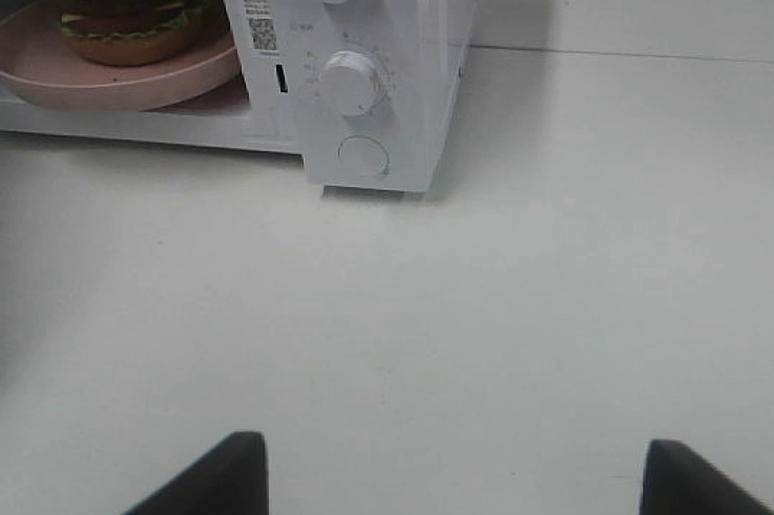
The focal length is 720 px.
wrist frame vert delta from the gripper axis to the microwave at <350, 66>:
Up by 2 in
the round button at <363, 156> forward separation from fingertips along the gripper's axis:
15 in
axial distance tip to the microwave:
14 in
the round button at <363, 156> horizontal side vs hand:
Left
